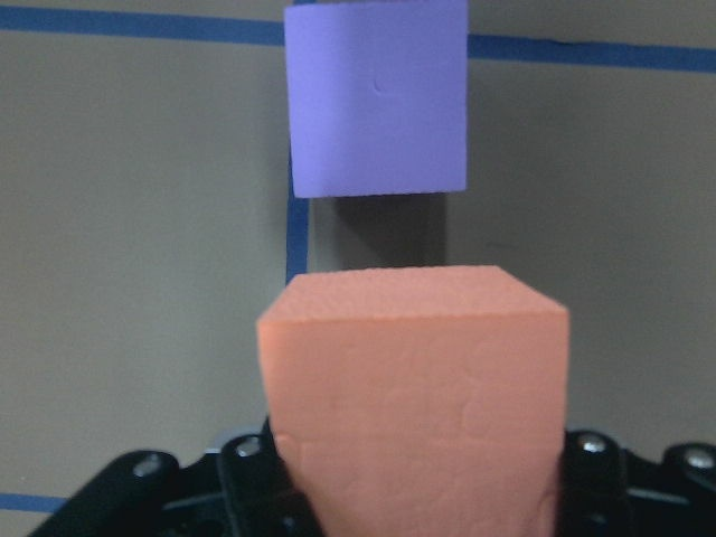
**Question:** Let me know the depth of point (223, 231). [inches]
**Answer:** Approximately 10 inches.

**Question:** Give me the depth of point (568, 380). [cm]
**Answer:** Point (568, 380) sits about 26 centimeters away.

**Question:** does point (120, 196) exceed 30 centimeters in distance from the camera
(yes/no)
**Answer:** no

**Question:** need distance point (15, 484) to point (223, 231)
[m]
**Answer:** I get 0.18 meters.

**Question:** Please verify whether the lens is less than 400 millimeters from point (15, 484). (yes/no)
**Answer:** yes

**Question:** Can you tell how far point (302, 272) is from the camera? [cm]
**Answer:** About 25 centimeters.

